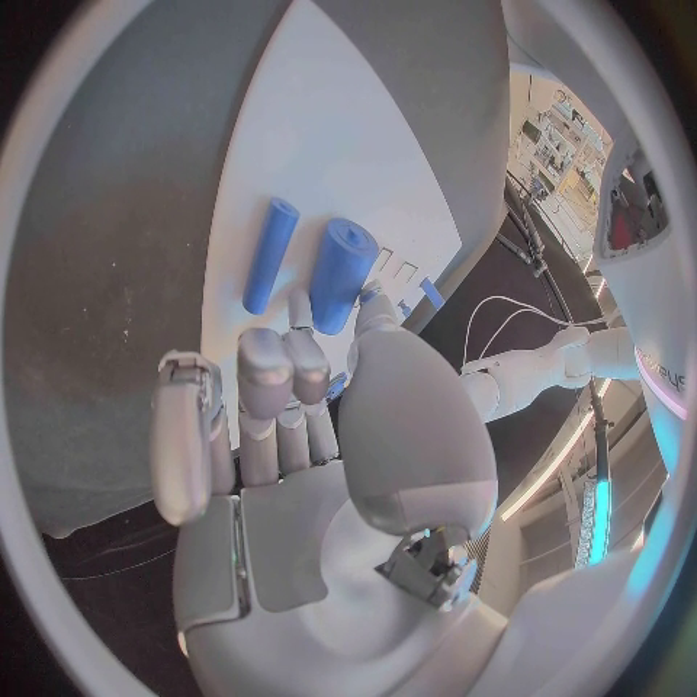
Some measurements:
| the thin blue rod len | 4.9 centimetres |
